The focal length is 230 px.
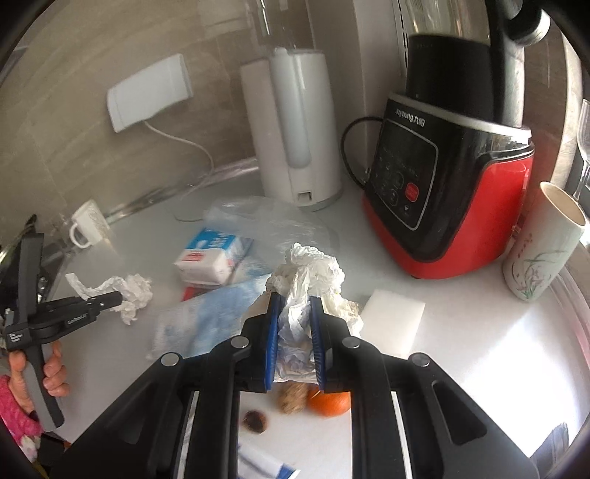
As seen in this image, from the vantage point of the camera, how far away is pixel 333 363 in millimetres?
69

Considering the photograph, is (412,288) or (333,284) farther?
(412,288)

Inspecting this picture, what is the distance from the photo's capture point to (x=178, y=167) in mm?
483

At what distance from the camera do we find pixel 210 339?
0.20m

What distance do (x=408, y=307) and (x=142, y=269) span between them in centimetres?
40.8

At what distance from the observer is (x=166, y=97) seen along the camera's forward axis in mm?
328

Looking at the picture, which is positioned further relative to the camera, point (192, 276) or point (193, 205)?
point (193, 205)

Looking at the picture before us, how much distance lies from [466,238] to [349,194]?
0.24 meters

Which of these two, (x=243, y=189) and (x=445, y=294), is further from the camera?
(x=243, y=189)

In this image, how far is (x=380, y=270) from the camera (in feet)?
0.88

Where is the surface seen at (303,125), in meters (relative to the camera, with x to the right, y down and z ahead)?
(0.010, -0.130, 0.229)

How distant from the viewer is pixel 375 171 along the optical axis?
280 millimetres

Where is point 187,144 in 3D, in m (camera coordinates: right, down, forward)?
(-0.249, -0.228, 0.454)

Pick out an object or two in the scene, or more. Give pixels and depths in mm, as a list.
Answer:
- white kettle (295, 129): 230 mm
- tissue (134, 290): 230 mm

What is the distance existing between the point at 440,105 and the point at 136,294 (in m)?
0.40

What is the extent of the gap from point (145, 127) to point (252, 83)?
323mm

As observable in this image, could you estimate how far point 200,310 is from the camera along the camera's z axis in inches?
8.63

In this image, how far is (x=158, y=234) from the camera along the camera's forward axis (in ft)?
1.33
